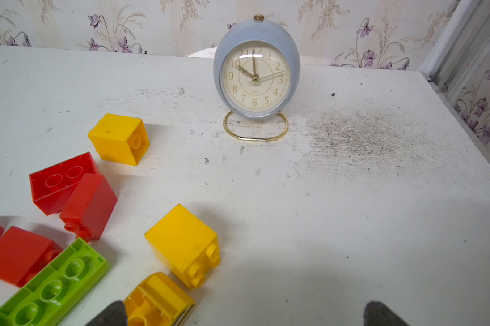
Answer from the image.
<question>In the wrist camera image, which vertical direction is the red lego at (85,214) from the long green brick at (33,311)? Choose down or up.
[A] down
[B] up</question>
<answer>B</answer>
<question>Would the red lego at (85,214) be to the left of the fingers in this picture?
[A] Yes
[B] No</question>
<answer>A</answer>
<question>gripper right or left of the long green brick at (33,311)?
[A] right
[B] left</question>
<answer>A</answer>
